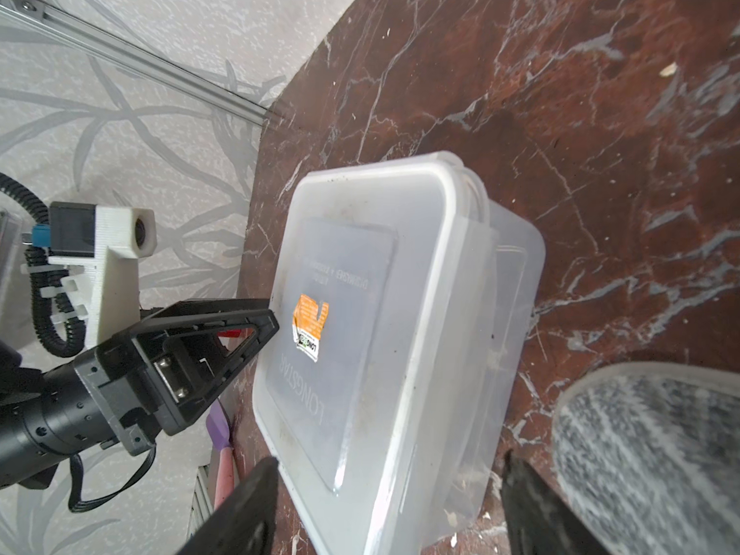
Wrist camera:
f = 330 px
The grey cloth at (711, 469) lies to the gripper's right.
